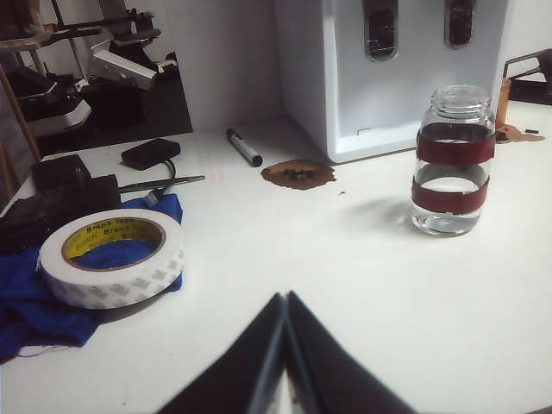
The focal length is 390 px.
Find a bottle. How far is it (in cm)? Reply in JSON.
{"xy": [454, 144], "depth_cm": 32.8}
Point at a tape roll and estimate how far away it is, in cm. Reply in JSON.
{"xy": [81, 286], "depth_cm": 29.9}
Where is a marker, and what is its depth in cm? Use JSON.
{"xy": [250, 154], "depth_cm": 57.3}
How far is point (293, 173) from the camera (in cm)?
53.1
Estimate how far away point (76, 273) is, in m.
0.31
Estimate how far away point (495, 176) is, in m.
0.47
